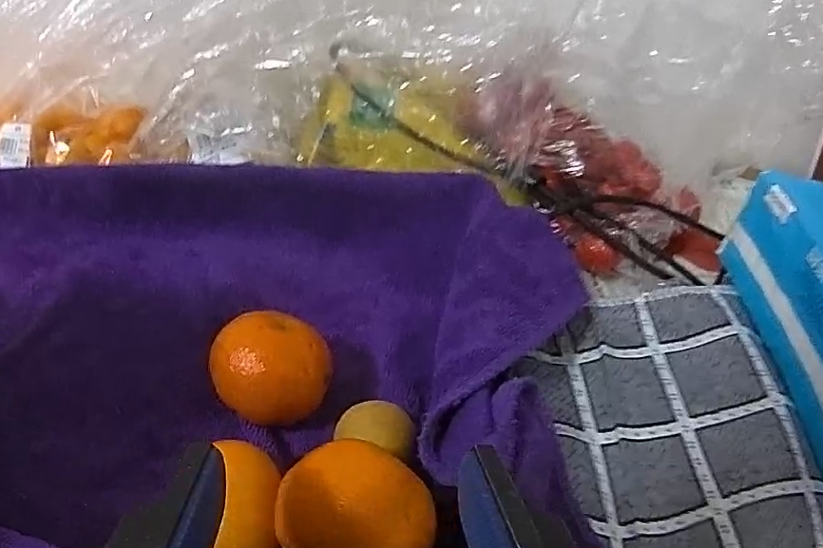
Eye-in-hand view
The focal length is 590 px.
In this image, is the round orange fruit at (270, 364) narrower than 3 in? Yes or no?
yes
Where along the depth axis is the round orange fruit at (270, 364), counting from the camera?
Close to 7.4 in.
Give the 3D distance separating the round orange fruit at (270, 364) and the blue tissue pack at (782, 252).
Close to 8.5 in.
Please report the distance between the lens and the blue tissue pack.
Maybe 7.8 in.
